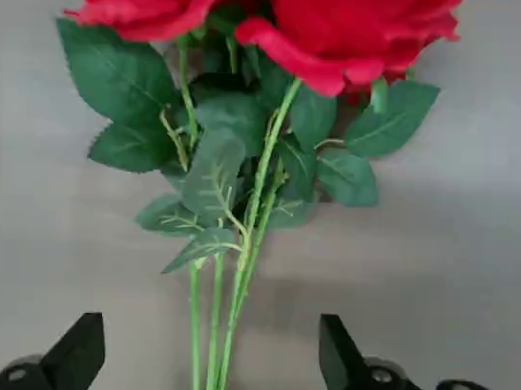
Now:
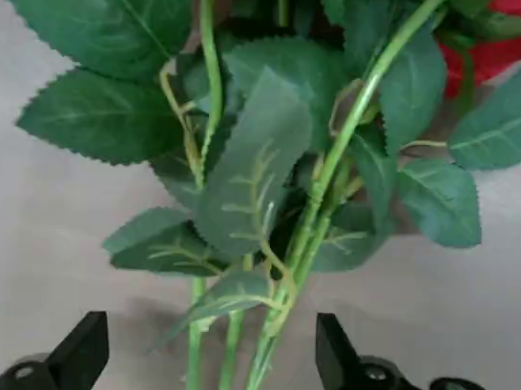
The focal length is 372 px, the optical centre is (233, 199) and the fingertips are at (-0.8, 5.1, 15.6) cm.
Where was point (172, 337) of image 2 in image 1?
[178, 270]
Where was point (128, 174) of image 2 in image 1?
[147, 177]
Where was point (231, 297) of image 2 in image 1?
[211, 244]
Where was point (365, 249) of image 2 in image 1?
[302, 212]
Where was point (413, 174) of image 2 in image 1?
[327, 161]
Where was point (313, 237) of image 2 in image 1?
[265, 206]
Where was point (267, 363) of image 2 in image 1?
[245, 291]
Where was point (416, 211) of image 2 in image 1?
[328, 185]
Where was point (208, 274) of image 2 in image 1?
[198, 231]
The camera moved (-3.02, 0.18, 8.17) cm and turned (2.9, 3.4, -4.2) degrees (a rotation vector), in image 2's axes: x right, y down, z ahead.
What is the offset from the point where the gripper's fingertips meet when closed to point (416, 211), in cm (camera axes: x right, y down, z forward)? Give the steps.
In image 1: (328, 185)
Lens distortion: small
Without the rotation = (328, 185) rotated by (-2.9, -3.4, 4.2) degrees = (305, 210)
Disparity in x = 305 - 416 = -111 px
Pixels from centre = 305 - 233 = 72 px
Depth = (focal length · move right - pixels from centre · move ahead) / disparity = (372 · (-3.02) - 72 · 8.17) / (-111) = (-1123.44 - 588.24) / (-111) = -1711.68 / (-111) = 15.4 cm
Right of the camera = (x - centre x) · depth / focal length = (416 - 233) · 15.4 / 372 = 7.6 cm
Down from the camera = (y - centre y) · depth / focal length = (211 - 199) · 15.4 / 372 = 0.5 cm
From the fingertips = (right, down, depth) - fingertips = (7.6, 0.5, 15.4) - (-0.8, 5.1, 15.6) = (8.4, -4.6, -0.2) cm
Between the fingers? no
